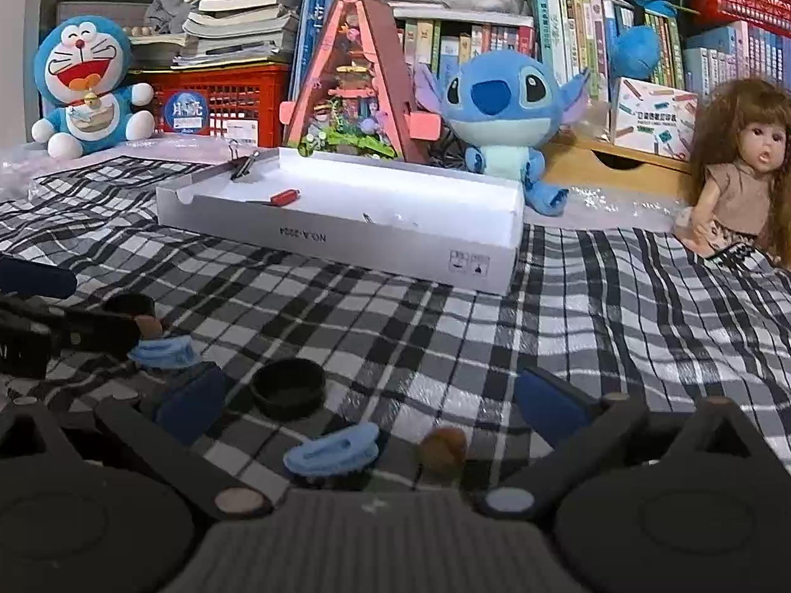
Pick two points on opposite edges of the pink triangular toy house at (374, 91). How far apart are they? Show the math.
Real size ≈ 17.9 cm
Endpoints: (311, 61), (440, 123)
Size in pixels = √((440 - 311)² + (123 - 61)²) = 143 px
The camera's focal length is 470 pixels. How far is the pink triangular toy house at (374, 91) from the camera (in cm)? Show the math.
Distance from the camera = focal length × real size / size in pixels = 470 × 17.9 / 143 = 58.8 cm
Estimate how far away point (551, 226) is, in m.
0.454
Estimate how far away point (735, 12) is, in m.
0.450
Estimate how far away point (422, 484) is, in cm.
16.2
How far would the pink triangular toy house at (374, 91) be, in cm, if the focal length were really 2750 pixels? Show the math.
Distance from the camera = focal length × real size / size in pixels = 2750 × 17.9 / 143 = 344.2 cm
